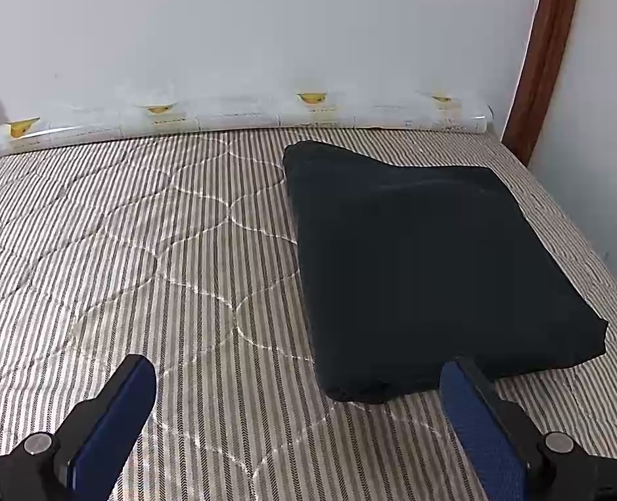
**How far from the camera would you say the spot at pixel (156, 158) is?**
Roughly 53.9 centimeters from the viewpoint.

**In this picture, how far from the camera is the spot at pixel (445, 24)?**
It's roughly 60.6 centimeters from the lens.

**What is the direct line distance between the spot at pixel (386, 20) and the spot at pixel (148, 311)?**
About 57.9 centimeters, straight-line.

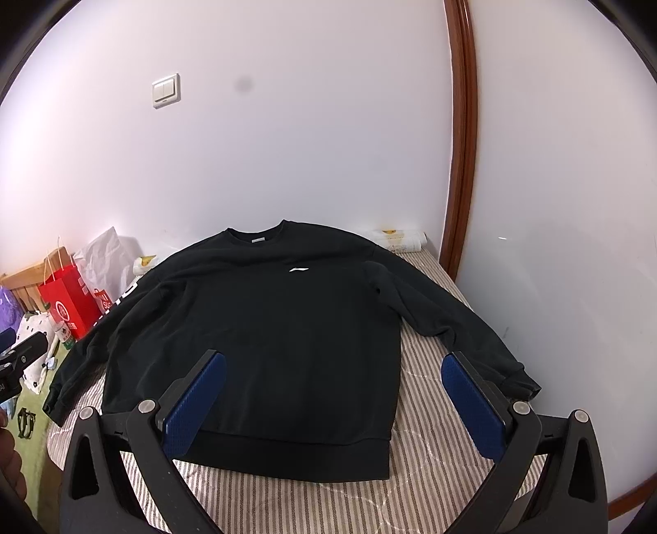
**How far from the camera would you say the spot at pixel (272, 369) is?**
Roughly 37.4 centimeters from the viewpoint.

**In this picture, how far from the camera is the spot at pixel (375, 291)?**
It's roughly 54.5 centimeters from the lens.

**What is the direct line distance between the spot at pixel (272, 369) and the spot at pixel (513, 255)?**
About 56.1 centimeters, straight-line.

